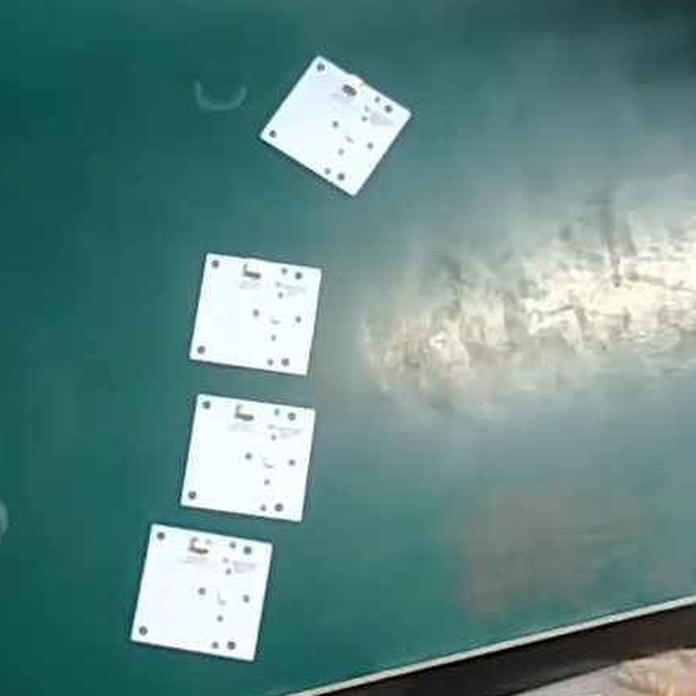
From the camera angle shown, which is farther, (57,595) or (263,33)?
(263,33)

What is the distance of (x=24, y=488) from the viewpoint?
0.382 metres

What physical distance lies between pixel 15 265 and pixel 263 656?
0.185 m

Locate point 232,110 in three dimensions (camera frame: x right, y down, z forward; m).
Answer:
(-0.048, -0.099, 0.415)

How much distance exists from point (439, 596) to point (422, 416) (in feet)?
0.231

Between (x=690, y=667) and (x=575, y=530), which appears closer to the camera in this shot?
(x=575, y=530)

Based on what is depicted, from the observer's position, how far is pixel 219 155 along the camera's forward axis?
1.349 ft

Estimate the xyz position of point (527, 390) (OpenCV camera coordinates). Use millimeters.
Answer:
(72, 17, 399)

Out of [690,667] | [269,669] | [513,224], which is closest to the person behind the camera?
[269,669]

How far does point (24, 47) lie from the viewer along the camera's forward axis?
418mm

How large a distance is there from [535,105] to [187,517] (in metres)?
0.223

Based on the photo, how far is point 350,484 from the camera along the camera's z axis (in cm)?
38.5

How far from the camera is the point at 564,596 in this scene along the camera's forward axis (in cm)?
38.0

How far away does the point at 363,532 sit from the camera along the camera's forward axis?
0.382 m

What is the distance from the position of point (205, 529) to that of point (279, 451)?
42 millimetres

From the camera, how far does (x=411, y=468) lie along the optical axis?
1.275 feet

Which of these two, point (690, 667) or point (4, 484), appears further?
point (690, 667)

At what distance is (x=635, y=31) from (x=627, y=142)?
5.0 cm

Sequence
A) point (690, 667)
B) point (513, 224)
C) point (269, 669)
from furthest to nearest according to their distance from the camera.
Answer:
point (690, 667) → point (513, 224) → point (269, 669)

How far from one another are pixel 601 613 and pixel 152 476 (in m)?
0.181

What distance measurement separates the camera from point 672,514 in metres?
0.389

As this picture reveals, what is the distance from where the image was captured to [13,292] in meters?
0.396

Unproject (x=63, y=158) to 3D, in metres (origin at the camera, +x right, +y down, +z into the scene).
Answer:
(-0.118, -0.078, 0.408)
